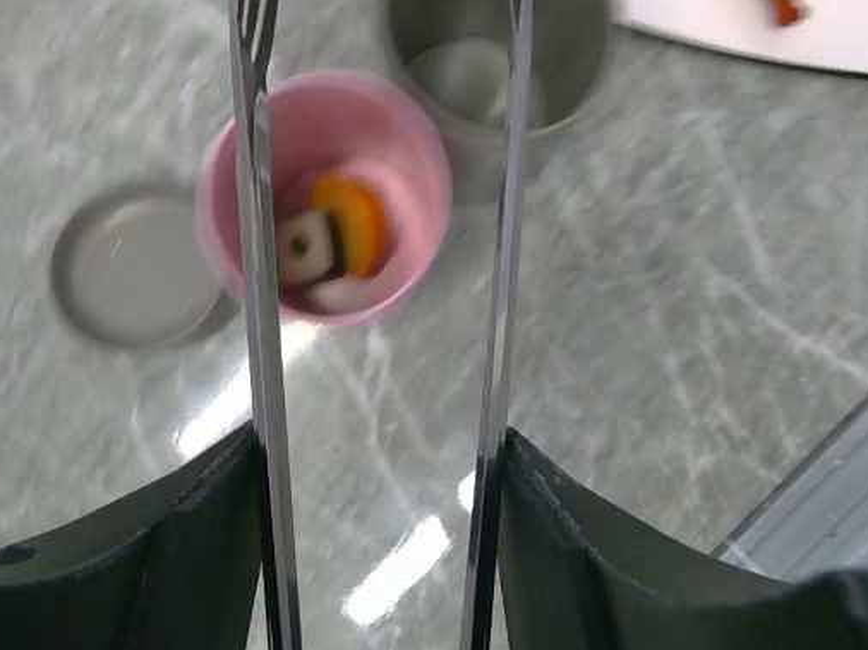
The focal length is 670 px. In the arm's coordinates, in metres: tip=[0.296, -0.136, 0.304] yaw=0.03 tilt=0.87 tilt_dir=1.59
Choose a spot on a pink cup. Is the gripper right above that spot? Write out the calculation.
Pink cup: pixel (349, 122)
Going straight down, the gripper lands at: (395, 378)
Error right in the image ≈ -0.025 m
Error up in the image ≈ 0.134 m
Image right, in the arm's axes = (cos(yaw), sin(yaw)) = (cos(0.03), sin(0.03)) = (1.000, 0.030)
Image up, in the arm's axes = (-sin(yaw), cos(yaw)) = (-0.030, 1.000)
Move = error right * image right + error up * image up = -0.025 * (1.000, 0.030) + 0.134 * (-0.030, 1.000) = (-0.029, 0.133) m
New position = tip + move = (0.296, -0.136) + (-0.029, 0.133) = (0.267, -0.003) m
Distance to move = sqrt((-0.029)^2 + 0.133^2) = 0.136 m
Lined up (within 0.02 m)? 0.136 >= 0.02, so no
